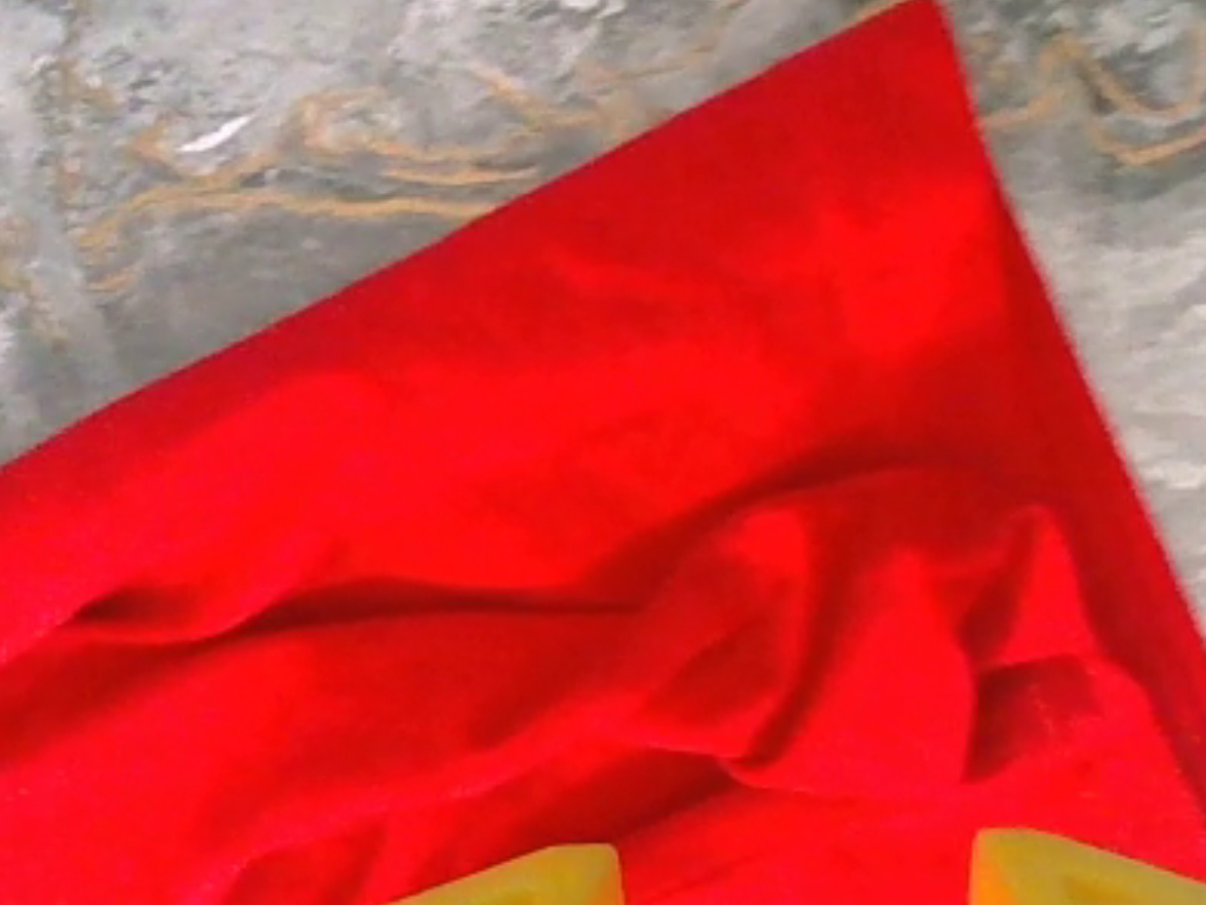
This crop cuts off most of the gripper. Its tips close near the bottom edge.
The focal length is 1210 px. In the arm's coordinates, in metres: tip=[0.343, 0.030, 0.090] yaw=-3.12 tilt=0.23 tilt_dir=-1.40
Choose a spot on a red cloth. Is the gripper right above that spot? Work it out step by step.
Red cloth: at (690, 518)
Going straight down, the gripper lands at: (812, 613)
Offset right in the image ≈ -0.017 m
Offset up in the image ≈ 0.011 m
Image right, in the arm's axes = (cos(yaw), sin(yaw)) = (cos(-3.12), sin(-3.12)) = (-1.000, -0.022)
Image up, in the arm's axes = (-sin(yaw), cos(yaw)) = (0.022, -1.000)
Move = offset right · image right + offset up · image up = -0.017 · (-1.000, -0.022) + 0.011 · (0.022, -1.000) = (0.017, -0.011) m
Target = tip + move = (0.343, 0.030) + (0.017, -0.011) = (0.360, 0.019) m
Length of the move = √(0.017² + (-0.011)²) = 0.02025 m
Lined up (within 0.02 m)? 0.02025 ≥ 0.02, so no
